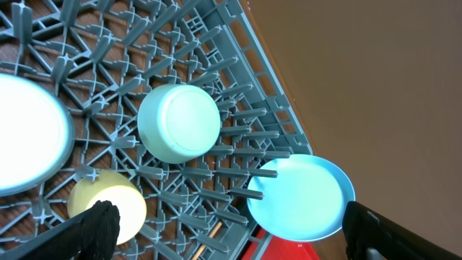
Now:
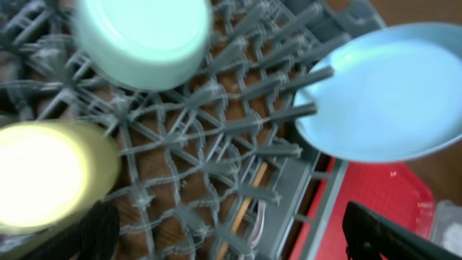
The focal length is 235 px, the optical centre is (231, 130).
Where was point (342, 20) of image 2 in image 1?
[290, 140]
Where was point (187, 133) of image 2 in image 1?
[176, 191]
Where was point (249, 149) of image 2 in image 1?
[212, 210]
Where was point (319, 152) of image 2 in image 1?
[256, 224]
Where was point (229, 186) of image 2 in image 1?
[193, 234]
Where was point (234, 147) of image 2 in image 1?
[203, 207]
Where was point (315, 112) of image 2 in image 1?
[261, 198]
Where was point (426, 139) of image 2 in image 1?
[315, 232]
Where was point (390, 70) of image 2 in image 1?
[308, 182]
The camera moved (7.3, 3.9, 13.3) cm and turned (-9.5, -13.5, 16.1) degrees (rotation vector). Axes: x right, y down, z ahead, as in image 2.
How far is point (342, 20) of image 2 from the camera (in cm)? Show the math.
Match in image 1: (290, 140)
Lens distortion: small
Corrected for the turn = (290, 140) rotated by (9.5, 13.5, -16.1) degrees = (349, 73)
Shift in y = 73 − 20 = 53 px
Pixels from centre = 73 − 130 = -57 px
Depth = (focal length × move down − pixels from centre × move ahead) ÷ shift = (235 × 3.9 − (-57) × 13.3) ÷ 53 = (916.5 − (-758.1)) ÷ 53 = 1674.6 ÷ 53 = 31.6 cm
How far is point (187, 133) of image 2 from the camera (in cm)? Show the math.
Match in image 1: (176, 191)
Lens distortion: small
Corrected for the turn = (176, 191) rotated by (9.5, 13.5, -16.1) degrees = (245, 155)
Shift in x = 245 − 187 = 58 px
Pixels from centre = 245 − 231 = 14 px
Depth = (focal length × move right − pixels from centre × move ahead) ÷ shift = (235 × 7.3 − 14 × 13.3) ÷ 58 = (1715.5 − 186.2) ÷ 58 = 1529.3 ÷ 58 = 26.4 cm
